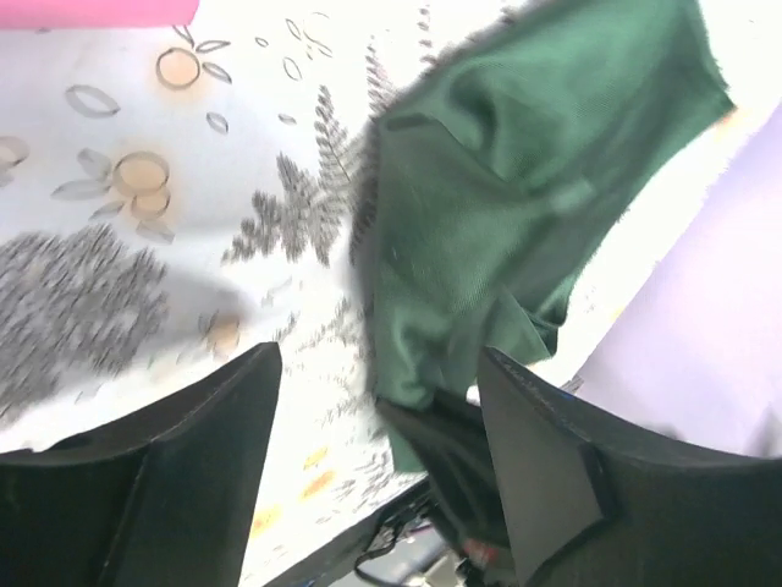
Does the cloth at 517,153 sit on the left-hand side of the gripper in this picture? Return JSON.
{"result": false}

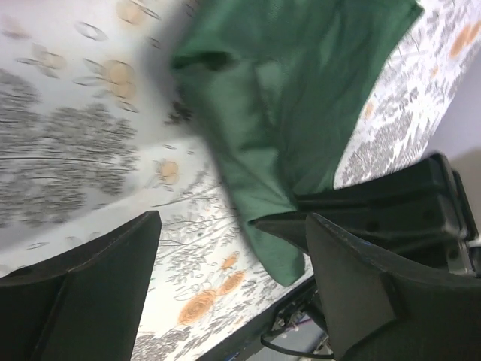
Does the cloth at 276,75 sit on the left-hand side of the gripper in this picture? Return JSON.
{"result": false}

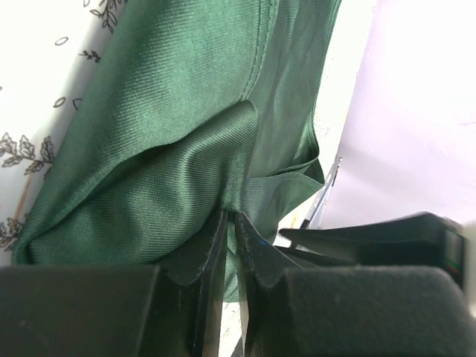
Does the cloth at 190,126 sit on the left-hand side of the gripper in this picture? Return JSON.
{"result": true}

